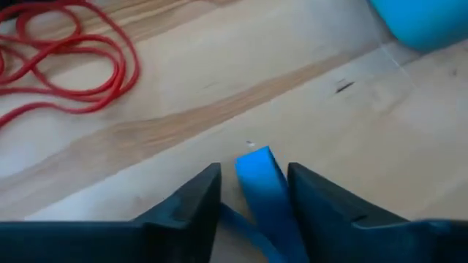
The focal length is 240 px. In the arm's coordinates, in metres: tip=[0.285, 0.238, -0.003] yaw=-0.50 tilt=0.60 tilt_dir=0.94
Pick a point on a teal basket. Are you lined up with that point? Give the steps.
Teal basket: at (426, 22)
Going straight down, the gripper lands at: (257, 174)
Gap right in the image ≈ 0.085 m
Gap up in the image ≈ 0.074 m
Image right, in the arm's axes = (cos(yaw), sin(yaw)) = (cos(-0.50), sin(-0.50)) = (0.878, -0.479)
Image up, in the arm's axes = (-sin(yaw), cos(yaw)) = (0.479, 0.878)
Move = gap right · image right + gap up · image up = 0.085 · (0.878, -0.479) + 0.074 · (0.479, 0.878) = (0.110, 0.024) m
New position = tip + move = (0.285, 0.238) + (0.110, 0.024) = (0.395, 0.262) m
Distance to move = √(0.110² + 0.024²) = 0.113 m
Lined up (within 0.02 m)? 0.113 ≥ 0.02, so no
